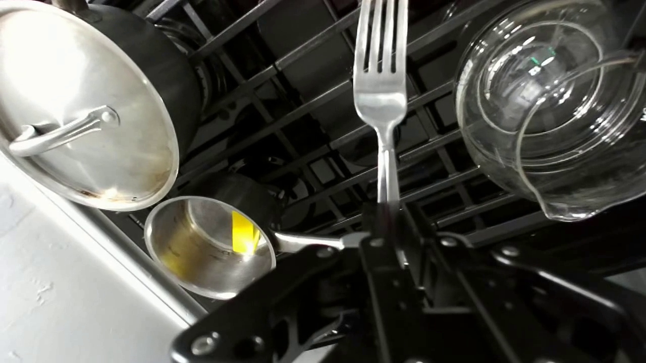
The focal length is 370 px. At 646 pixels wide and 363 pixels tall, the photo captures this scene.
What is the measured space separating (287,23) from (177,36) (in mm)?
116

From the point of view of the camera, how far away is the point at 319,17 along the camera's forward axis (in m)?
0.37

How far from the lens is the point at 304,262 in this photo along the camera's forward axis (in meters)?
0.12

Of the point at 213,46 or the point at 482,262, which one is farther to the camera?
the point at 213,46

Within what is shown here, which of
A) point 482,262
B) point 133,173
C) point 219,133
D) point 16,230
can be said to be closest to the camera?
point 482,262

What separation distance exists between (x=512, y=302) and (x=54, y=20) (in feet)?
1.12

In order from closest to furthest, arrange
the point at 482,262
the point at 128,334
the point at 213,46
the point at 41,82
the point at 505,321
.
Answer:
the point at 505,321 < the point at 482,262 < the point at 41,82 < the point at 213,46 < the point at 128,334

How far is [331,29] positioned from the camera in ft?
1.16

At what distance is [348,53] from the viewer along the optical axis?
1.255ft

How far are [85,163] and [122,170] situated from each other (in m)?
0.04

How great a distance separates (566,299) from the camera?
102mm

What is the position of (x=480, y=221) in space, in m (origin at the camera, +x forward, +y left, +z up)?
(0.456, -0.191, -0.046)

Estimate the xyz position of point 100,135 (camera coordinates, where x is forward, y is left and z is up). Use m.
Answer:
(0.319, 0.194, 0.042)

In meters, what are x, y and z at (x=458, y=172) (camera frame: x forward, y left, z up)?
(0.418, -0.150, 0.013)

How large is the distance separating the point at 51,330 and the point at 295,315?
0.56 metres

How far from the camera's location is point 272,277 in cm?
10.7

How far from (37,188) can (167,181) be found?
34.6cm

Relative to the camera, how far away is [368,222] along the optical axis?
0.513 ft

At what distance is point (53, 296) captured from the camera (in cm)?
51.9

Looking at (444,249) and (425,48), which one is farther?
(425,48)

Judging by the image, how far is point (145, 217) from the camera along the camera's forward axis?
53.4 centimetres

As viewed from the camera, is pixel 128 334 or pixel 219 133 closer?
pixel 219 133

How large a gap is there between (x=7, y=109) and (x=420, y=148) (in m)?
0.39
